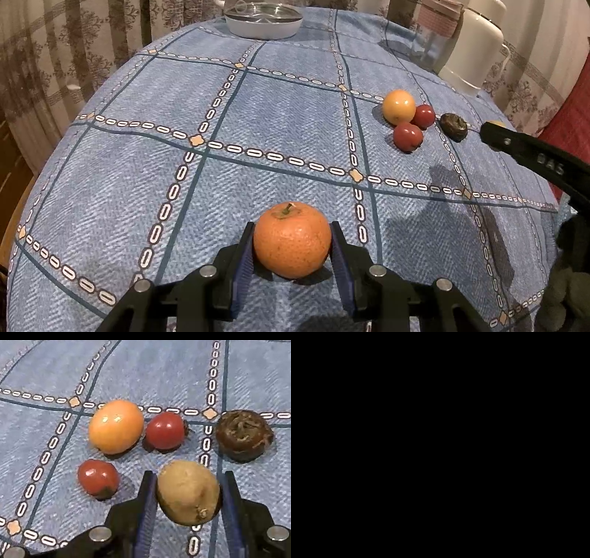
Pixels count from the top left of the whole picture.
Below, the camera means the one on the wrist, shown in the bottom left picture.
Question: What's the actual width across the dark brown wrinkled fruit at <244, 435> (metres)? Number only.
Answer: 0.042

Question: From the yellow-orange round fruit at <116, 426>, how far is the small red fruit at <97, 479> (metres)? Number only.
Answer: 0.042

Question: please estimate depth for the yellowish-brown oval fruit at <188, 492>
I need it in metres. Number only.
Answer: 0.105

